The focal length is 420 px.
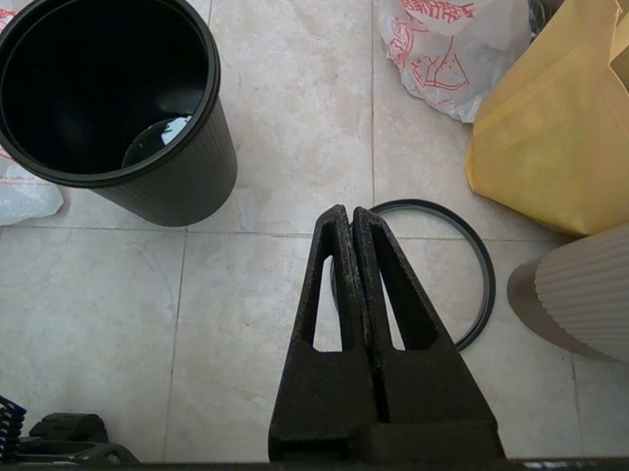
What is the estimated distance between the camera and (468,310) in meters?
0.660

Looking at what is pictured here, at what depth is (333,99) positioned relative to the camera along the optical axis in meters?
0.737

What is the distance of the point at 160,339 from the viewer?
649 millimetres

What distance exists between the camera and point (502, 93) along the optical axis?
60.3 centimetres

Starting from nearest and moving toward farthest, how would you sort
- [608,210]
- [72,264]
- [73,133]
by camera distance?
1. [608,210]
2. [73,133]
3. [72,264]

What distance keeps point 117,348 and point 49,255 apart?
19.4 centimetres

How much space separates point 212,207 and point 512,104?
46.7 cm

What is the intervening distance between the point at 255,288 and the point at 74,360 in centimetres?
29.7

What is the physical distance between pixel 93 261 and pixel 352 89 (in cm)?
52.4

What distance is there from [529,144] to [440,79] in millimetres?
192

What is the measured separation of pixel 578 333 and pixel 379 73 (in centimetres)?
51.8

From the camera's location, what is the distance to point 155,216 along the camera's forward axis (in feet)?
1.994

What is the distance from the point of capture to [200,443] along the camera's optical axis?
2.017ft

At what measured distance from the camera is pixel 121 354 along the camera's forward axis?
64.4 centimetres

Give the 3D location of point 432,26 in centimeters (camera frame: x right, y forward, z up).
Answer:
(15.3, 54.5, 27.3)

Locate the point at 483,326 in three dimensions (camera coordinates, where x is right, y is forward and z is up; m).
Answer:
(0.258, 0.640, -0.140)

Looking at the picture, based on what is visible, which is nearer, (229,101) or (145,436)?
(145,436)

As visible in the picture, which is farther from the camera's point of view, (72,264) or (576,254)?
(72,264)

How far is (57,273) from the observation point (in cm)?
67.4

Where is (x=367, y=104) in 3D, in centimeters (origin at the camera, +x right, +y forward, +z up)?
(9.1, 73.4, 22.8)

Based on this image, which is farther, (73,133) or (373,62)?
(373,62)

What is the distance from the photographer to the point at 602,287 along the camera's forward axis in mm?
463

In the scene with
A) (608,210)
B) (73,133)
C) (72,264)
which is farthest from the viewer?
(72,264)
